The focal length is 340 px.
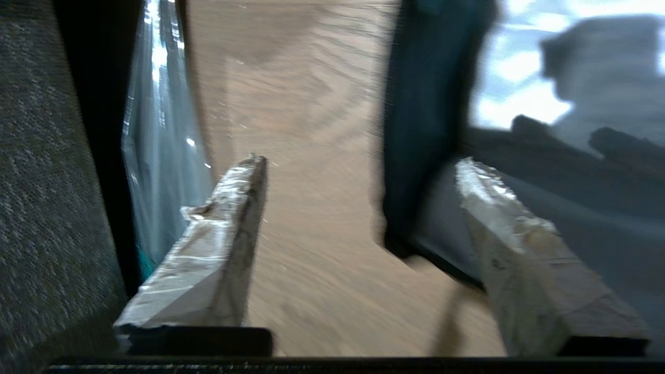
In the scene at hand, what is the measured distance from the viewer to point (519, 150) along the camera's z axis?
0.254 meters

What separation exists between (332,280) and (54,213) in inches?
13.22

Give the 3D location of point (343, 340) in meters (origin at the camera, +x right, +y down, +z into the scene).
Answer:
(0.013, 0.204, 0.446)

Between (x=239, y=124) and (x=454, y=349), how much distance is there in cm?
36.0

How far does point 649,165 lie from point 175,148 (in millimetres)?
476

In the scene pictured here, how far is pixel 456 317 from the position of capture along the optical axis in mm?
342

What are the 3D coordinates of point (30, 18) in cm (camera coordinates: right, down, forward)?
(-29.5, -16.6, 32.4)

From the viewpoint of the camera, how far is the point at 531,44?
0.228 meters

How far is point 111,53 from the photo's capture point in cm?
39.8

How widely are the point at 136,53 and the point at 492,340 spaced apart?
1.681ft

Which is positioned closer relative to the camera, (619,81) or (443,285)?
(619,81)

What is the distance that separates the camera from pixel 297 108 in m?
0.364

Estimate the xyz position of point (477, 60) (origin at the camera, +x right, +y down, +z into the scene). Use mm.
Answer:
(108, -96, 249)

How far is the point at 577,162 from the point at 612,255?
7.6 cm

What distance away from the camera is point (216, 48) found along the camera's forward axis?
1.308 ft

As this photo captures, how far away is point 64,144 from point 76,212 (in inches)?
3.32

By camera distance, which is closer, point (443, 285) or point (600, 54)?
point (600, 54)

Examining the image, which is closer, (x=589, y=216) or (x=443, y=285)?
(x=589, y=216)

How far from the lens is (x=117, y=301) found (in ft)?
1.572

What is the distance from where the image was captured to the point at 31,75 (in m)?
0.335

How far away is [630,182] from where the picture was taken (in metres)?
0.221
